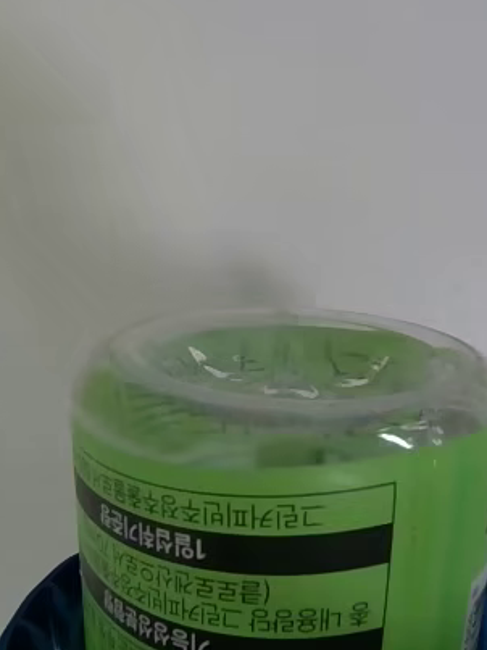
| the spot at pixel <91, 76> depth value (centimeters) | 18.3 |
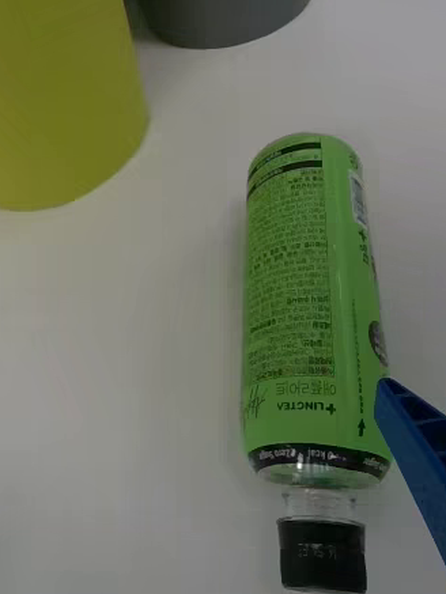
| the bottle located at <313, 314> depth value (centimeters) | 22.5 |
